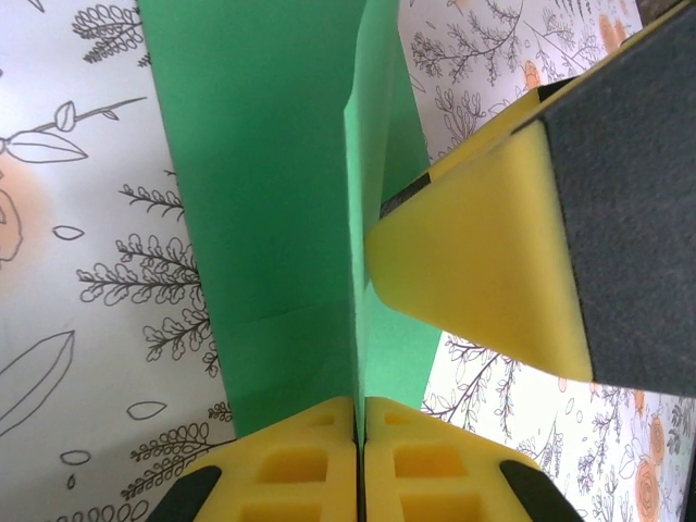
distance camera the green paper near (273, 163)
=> ~11.0 cm
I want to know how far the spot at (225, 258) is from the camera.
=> ~9.8 cm
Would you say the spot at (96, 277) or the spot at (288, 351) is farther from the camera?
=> The spot at (288, 351)
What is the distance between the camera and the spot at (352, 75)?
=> ~13.1 cm
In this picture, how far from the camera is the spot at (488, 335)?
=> ~6.5 cm
